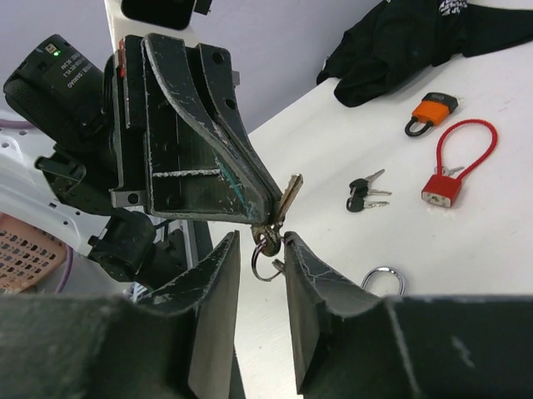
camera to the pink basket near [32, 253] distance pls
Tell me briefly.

The estimated depth of the pink basket near [32, 253] from the camera is 72.0 centimeters.

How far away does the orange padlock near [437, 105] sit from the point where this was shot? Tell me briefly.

The camera sees the orange padlock near [437, 105] at a depth of 44.2 centimeters.

